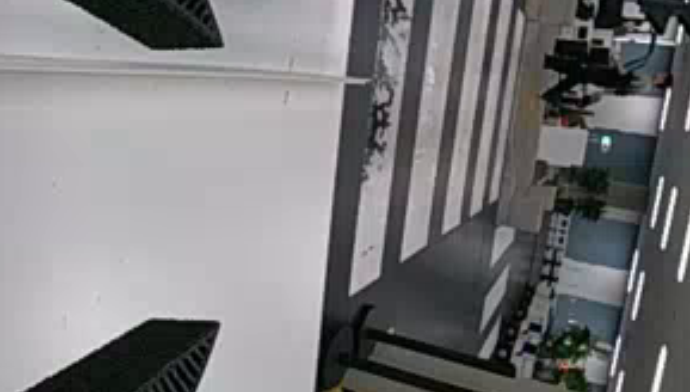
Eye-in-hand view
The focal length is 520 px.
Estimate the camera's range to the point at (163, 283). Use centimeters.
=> Around 49.9 cm.
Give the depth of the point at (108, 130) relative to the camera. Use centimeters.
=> Around 41.8 cm.
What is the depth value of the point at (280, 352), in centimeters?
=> Around 70.6 cm.
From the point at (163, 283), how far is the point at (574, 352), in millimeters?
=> Around 10920 mm.
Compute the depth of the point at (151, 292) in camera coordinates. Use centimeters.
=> Around 48.8 cm.
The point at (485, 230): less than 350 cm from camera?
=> No.
